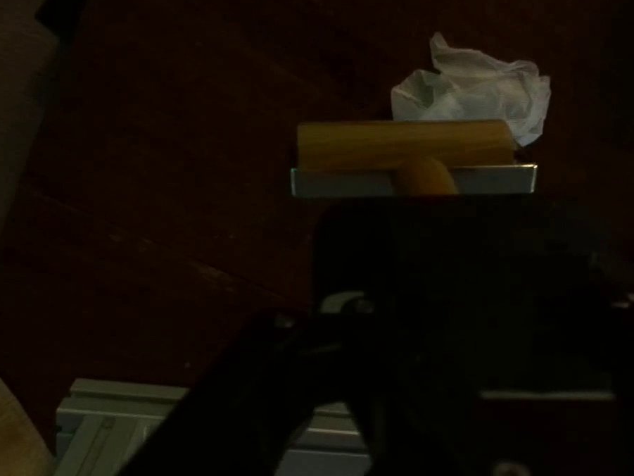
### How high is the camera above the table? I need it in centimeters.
37.8cm

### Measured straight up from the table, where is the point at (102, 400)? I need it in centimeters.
2.3cm

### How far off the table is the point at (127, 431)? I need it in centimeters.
5.6cm

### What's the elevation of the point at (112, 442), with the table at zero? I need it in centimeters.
6.7cm

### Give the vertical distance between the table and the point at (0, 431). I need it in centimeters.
2.0cm

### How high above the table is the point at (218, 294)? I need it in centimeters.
0.0cm

